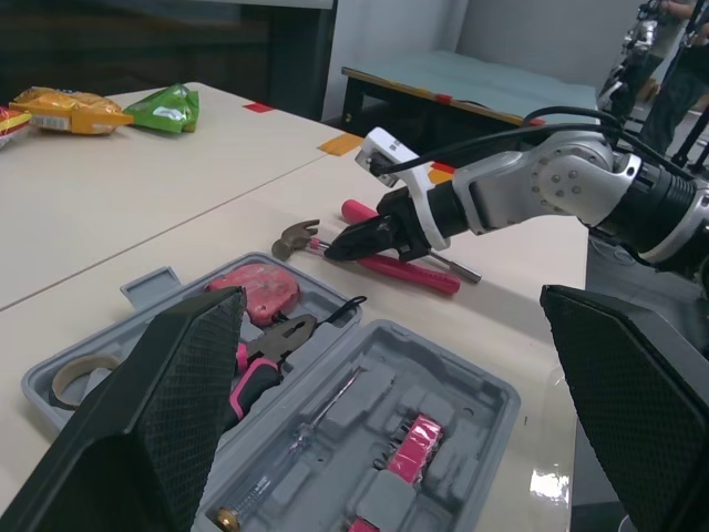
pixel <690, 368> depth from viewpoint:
6 cm
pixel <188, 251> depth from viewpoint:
40 cm
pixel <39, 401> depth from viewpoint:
23 cm
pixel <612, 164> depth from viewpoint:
31 cm
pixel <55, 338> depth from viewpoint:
29 cm
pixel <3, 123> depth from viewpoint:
48 cm
